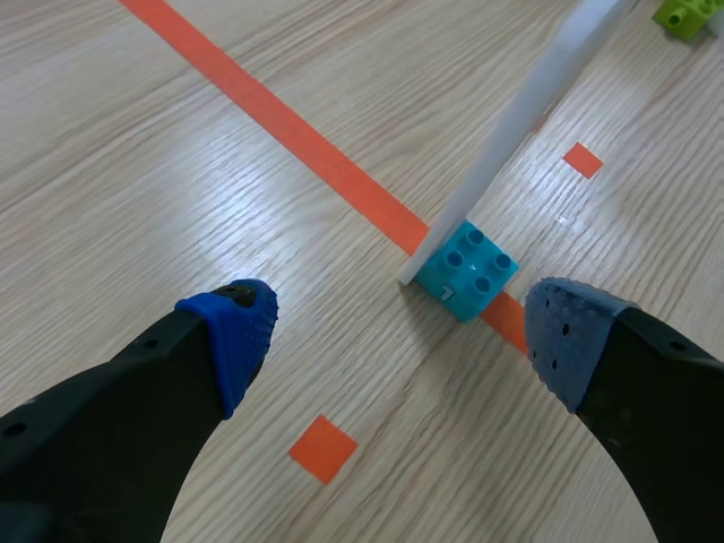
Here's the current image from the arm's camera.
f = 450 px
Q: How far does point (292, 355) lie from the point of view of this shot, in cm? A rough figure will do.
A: I'd say 19 centimeters.
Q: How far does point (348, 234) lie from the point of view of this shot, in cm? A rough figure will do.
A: I'd say 22 centimeters.
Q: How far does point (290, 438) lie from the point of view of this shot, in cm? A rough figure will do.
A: I'd say 18 centimeters.
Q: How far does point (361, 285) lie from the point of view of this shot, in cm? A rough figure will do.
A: I'd say 21 centimeters.
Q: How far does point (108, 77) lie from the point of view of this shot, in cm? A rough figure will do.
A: I'd say 23 centimeters.
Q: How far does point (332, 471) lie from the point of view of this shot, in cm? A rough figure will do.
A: I'd say 17 centimeters.
